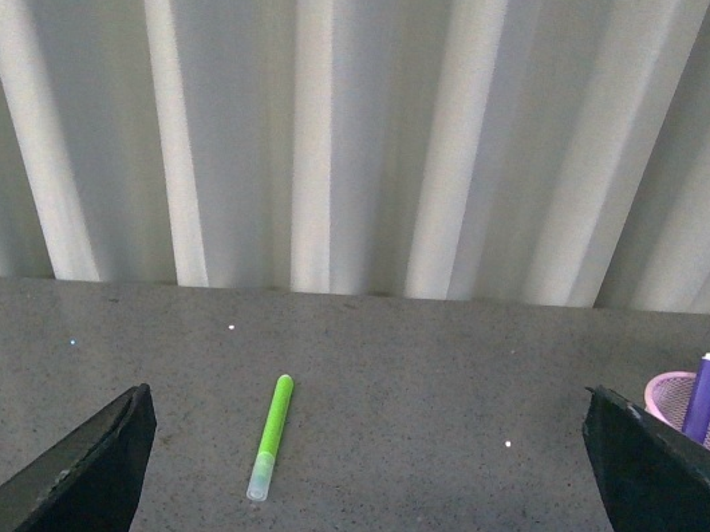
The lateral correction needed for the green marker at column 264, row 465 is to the left.
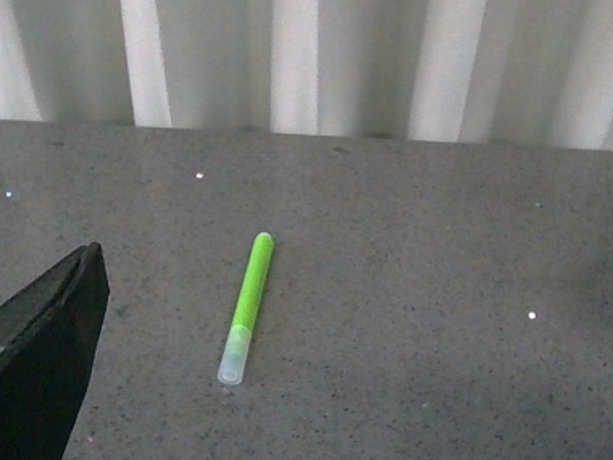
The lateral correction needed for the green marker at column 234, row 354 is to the left.
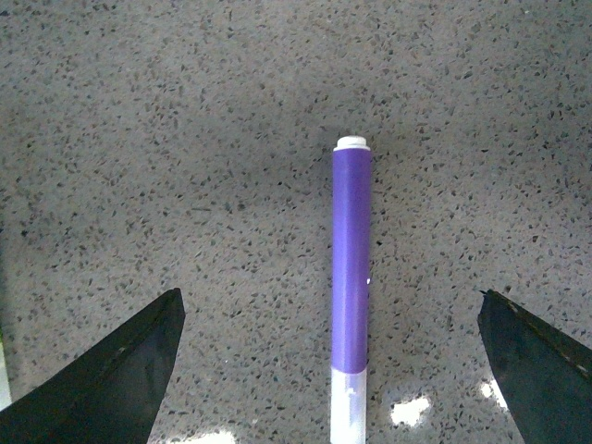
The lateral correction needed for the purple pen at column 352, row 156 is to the right.
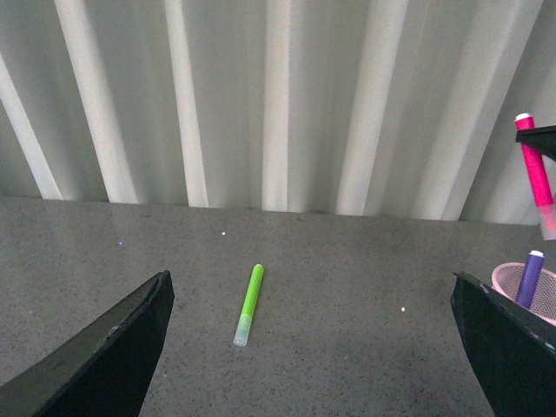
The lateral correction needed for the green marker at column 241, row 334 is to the left.
